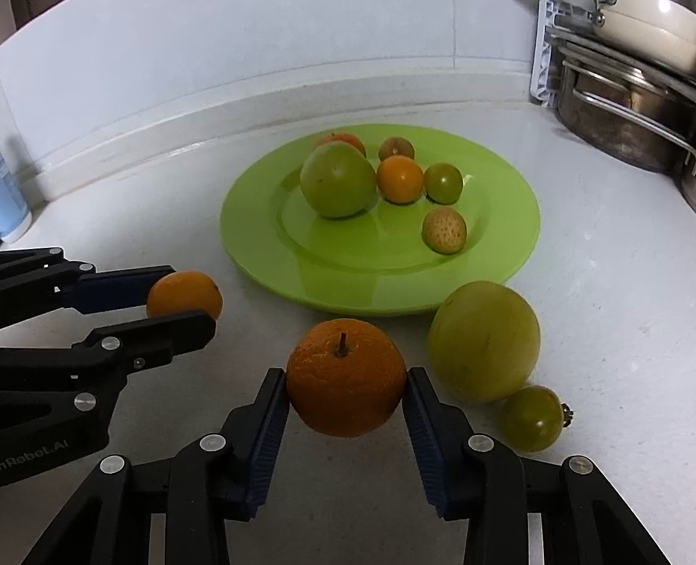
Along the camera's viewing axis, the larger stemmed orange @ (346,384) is 0.100 m out.
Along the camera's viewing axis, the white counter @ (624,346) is 0.152 m out.
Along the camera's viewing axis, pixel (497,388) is 0.120 m out.
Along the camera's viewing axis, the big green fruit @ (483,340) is 0.119 m out.
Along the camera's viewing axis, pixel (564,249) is 0.207 m out.
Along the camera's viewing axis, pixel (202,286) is 0.140 m out.
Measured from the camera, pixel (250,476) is 0.069 m away.
